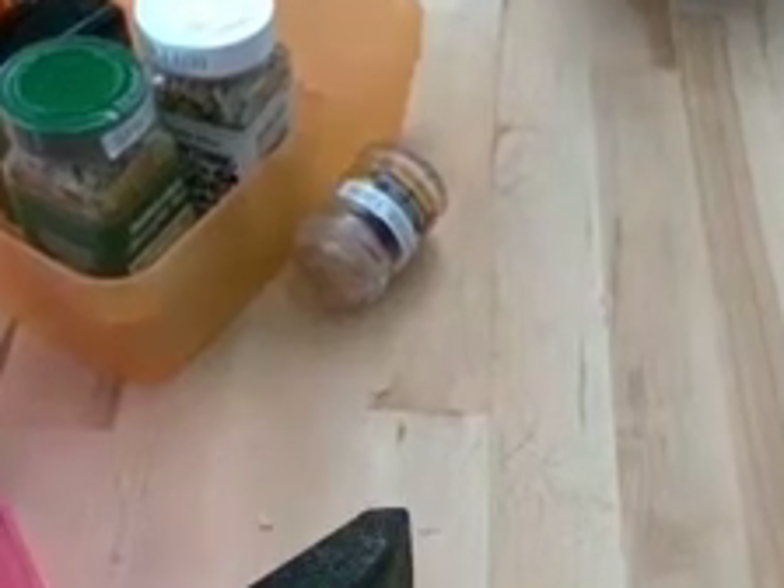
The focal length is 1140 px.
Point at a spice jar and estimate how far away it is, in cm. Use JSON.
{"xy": [89, 166], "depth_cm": 34.4}
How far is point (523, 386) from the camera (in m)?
0.427
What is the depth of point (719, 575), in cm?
38.9
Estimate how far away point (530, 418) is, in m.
0.419
